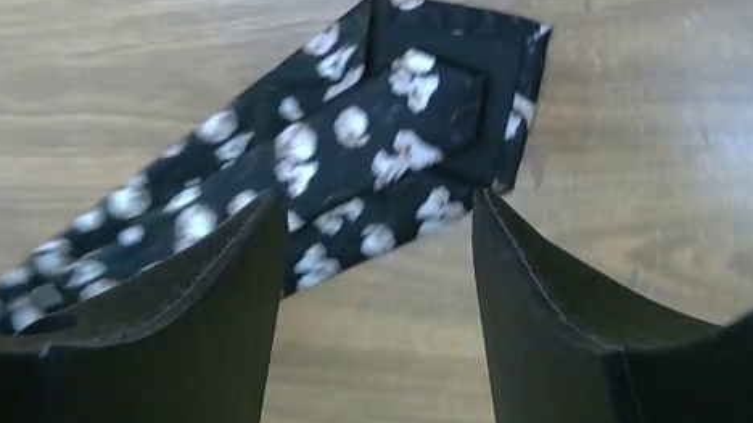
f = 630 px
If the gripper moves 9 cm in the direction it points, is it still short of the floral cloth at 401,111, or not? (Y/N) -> N.
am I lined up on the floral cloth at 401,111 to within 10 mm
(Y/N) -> N.
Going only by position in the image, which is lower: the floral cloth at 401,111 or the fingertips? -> The fingertips.
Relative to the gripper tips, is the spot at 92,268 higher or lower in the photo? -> Lower.
